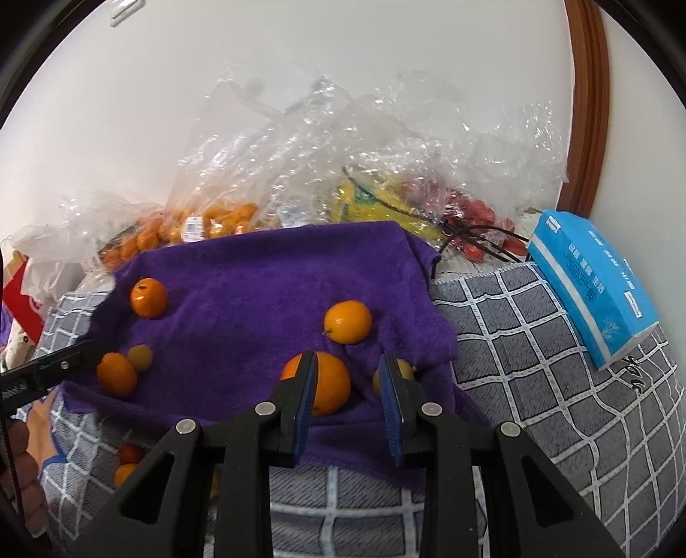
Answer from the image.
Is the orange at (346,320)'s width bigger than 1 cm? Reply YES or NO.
YES
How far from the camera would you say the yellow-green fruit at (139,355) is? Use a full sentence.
The photo places the yellow-green fruit at (139,355) at a depth of 17.3 cm.
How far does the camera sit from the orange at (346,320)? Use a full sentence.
The orange at (346,320) sits 18.2 cm from the camera.
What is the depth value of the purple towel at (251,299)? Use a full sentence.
The photo places the purple towel at (251,299) at a depth of 24.2 cm.
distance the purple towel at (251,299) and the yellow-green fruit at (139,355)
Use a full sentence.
Measured point to point, the purple towel at (251,299) and the yellow-green fruit at (139,355) are 12.4 cm apart.
